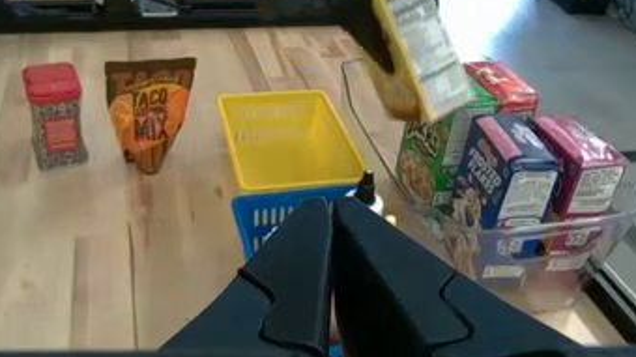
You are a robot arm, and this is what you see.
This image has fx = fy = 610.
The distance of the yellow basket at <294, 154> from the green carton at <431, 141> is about 15.3 cm.
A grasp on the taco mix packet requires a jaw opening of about 6.8 cm.
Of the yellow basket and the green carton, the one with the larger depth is the yellow basket.
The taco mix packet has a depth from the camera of 54.6 cm.
